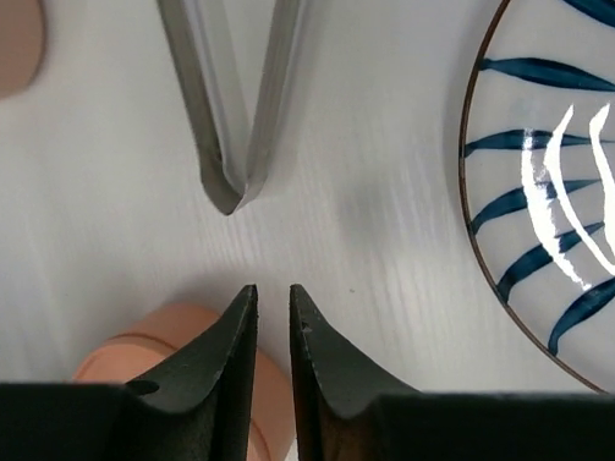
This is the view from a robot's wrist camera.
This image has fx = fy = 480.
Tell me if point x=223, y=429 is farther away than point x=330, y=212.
no
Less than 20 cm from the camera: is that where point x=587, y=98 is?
yes
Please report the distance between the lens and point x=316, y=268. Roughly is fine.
approximately 22 cm
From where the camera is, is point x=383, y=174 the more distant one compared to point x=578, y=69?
yes
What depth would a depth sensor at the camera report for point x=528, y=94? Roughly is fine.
approximately 17 cm
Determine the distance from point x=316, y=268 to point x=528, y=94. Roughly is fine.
approximately 11 cm
